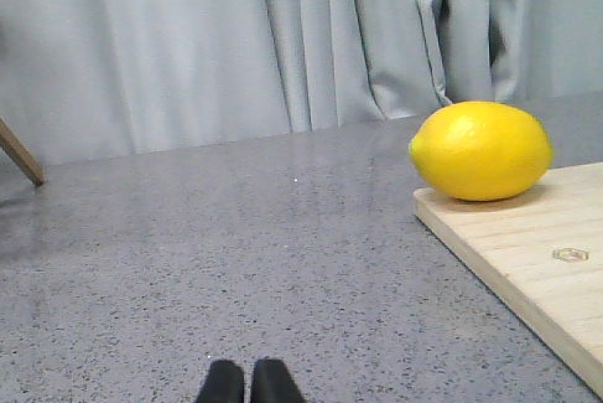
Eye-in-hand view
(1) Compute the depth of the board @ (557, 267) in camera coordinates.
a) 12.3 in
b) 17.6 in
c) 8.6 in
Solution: a)
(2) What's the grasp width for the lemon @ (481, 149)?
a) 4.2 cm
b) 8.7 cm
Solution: b)
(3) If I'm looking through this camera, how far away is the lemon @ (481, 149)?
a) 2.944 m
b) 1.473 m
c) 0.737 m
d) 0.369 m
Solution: d)
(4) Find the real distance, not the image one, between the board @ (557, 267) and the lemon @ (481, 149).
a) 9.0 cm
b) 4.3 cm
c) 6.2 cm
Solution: a)
